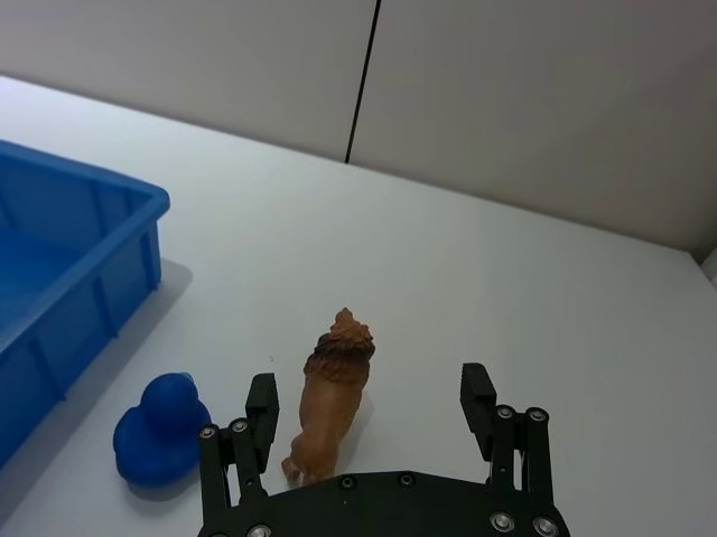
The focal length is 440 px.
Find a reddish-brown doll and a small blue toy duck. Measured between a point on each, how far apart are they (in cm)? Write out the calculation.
Reddish-brown doll: at (331, 394), depth ~ 22.2 cm
Small blue toy duck: at (160, 427), depth ~ 21.3 cm
Offset in the image plane ~ 8.3 cm
Depth offset = 22.2 - 21.3 = 0.9 cm
Straight-line distance = sqrt(offset in the image plane**2 + depth offset**2) = sqrt(8.3**2 + 0.9**2) = 8.3 cm
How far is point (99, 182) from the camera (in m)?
0.291
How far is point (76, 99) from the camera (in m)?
0.499
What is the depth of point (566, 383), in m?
0.330
